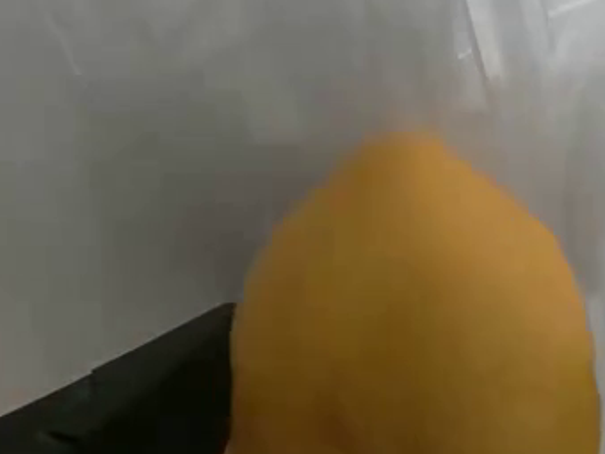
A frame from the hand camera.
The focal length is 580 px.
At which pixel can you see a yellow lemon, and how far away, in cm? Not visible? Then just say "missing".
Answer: x=413, y=351, 8 cm
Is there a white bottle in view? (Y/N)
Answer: N.
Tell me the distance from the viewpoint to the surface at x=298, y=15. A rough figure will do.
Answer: 10 cm.
